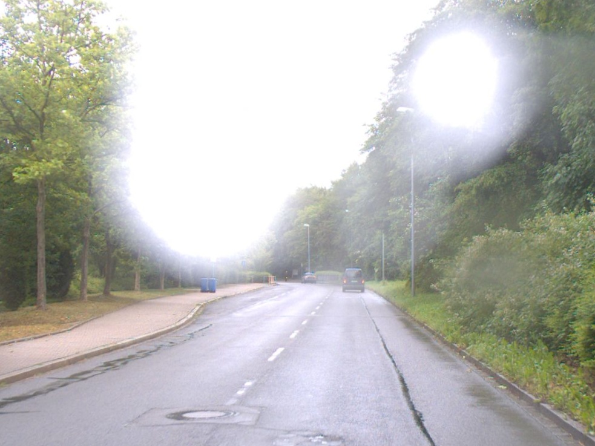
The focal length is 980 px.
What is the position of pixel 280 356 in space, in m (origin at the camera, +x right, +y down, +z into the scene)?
(-0.30, 2.27, 17.50)

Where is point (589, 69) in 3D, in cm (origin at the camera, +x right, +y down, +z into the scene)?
(354, -178, 1173)

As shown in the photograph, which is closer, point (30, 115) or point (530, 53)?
point (530, 53)

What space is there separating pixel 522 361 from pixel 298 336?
31.9 feet

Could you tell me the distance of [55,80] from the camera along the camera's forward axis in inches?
1169

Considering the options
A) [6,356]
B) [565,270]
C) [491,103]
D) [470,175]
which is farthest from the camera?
[470,175]

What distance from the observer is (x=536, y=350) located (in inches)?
555

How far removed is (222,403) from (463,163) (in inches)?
1276

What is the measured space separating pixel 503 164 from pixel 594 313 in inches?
1060

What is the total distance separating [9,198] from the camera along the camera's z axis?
3083cm

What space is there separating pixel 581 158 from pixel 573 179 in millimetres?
808

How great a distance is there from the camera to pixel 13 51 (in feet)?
113

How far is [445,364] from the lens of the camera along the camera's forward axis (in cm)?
1592

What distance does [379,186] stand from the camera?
2205 inches

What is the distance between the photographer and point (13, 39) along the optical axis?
1182 inches

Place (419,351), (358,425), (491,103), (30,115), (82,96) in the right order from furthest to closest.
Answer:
(491,103), (82,96), (30,115), (419,351), (358,425)

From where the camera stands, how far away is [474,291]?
20527mm

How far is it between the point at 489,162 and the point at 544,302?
24783 millimetres

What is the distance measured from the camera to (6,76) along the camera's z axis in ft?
94.0

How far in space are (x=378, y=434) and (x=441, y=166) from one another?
114 feet

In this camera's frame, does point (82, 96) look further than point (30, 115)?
Yes

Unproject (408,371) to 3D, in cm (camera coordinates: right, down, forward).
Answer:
(172, 219, 1503)

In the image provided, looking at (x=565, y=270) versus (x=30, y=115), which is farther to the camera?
(x=30, y=115)
